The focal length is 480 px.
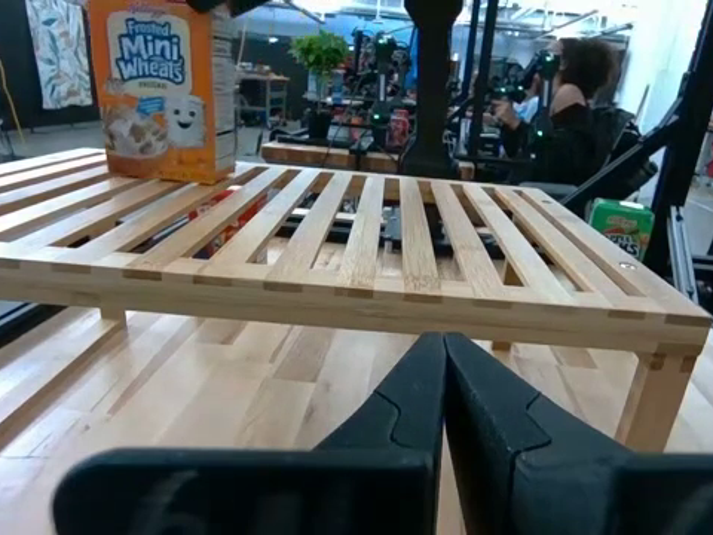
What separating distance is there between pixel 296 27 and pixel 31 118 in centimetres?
249.9

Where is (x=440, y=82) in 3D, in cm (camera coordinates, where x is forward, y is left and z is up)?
(61.3, -10.9, 23.8)

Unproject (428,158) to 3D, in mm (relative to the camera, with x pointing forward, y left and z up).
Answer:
(686, -105, 157)

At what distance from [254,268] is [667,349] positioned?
6.93 inches

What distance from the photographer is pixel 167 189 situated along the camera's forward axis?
1.024 feet

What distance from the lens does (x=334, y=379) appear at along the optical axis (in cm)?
42.2

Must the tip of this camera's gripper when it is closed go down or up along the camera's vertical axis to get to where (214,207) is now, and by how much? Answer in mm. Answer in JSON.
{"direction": "up", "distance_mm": 54}

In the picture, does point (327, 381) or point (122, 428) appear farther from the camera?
point (327, 381)

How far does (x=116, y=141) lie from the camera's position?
327 mm

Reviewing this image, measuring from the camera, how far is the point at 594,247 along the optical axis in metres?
0.248

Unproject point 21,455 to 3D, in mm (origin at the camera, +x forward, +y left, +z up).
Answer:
(331, 217, -122)

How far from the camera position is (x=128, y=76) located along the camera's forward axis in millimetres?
313

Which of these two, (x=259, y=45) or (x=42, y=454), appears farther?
(x=259, y=45)

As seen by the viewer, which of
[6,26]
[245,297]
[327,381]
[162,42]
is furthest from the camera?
[6,26]

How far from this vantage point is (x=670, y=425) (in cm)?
20.4

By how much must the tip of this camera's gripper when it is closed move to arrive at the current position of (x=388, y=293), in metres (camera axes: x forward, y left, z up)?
(0.080, 0.008, 0.010)

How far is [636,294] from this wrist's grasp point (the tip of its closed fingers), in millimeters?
136

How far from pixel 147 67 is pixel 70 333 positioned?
277 mm

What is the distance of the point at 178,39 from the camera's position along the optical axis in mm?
303

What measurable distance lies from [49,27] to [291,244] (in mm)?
5409

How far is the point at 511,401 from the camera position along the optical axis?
6.9 cm

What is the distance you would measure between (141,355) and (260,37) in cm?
496.0

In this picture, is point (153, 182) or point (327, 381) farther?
point (327, 381)

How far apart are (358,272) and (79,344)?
1.172 feet

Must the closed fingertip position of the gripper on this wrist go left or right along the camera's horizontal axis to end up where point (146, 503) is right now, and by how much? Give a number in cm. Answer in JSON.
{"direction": "left", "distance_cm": 3.6}

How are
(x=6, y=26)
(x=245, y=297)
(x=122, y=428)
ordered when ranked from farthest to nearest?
1. (x=6, y=26)
2. (x=122, y=428)
3. (x=245, y=297)

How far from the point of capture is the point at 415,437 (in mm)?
59
